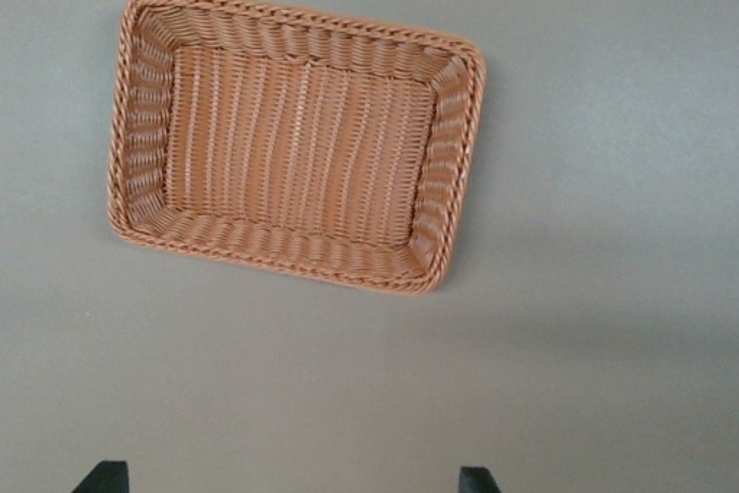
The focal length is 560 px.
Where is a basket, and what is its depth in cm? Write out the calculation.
Pixel: (291, 140)
Edges: (115, 110), (465, 170)
Apparent size = √((465 - 115)² + (170 - 110)²) = 355 px
Actual size ≈ 34.3 cm
Distance = focal length · actual size / apparent size = 560 · 34.3 / 355 = 54.1 cm
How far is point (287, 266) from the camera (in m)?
0.571
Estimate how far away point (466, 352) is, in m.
0.632
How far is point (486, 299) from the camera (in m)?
0.619
